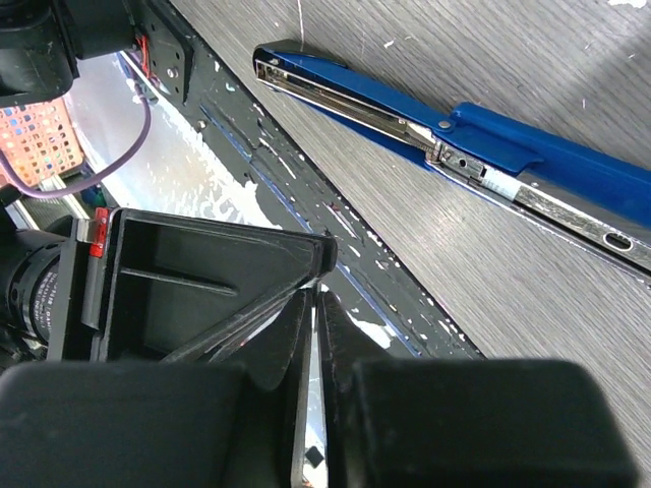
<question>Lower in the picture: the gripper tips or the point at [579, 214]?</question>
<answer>the gripper tips</answer>
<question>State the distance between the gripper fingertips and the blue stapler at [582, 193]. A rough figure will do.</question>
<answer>0.12 m</answer>
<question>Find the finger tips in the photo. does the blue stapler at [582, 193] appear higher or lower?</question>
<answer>higher</answer>
